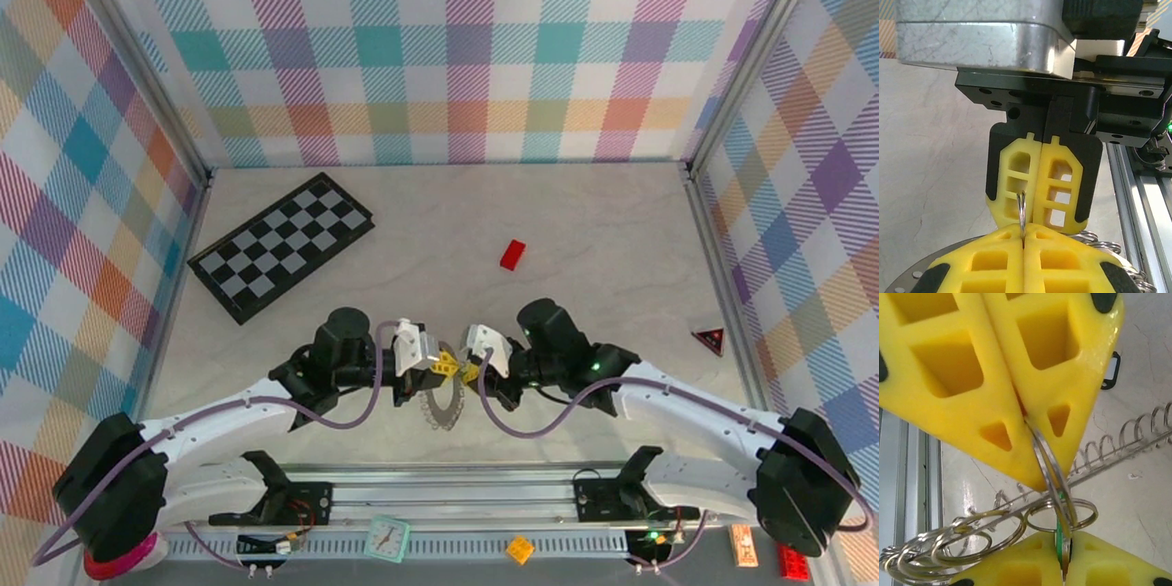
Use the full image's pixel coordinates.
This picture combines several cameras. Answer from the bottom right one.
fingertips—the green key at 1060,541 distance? Looks like 1.9 centimetres.
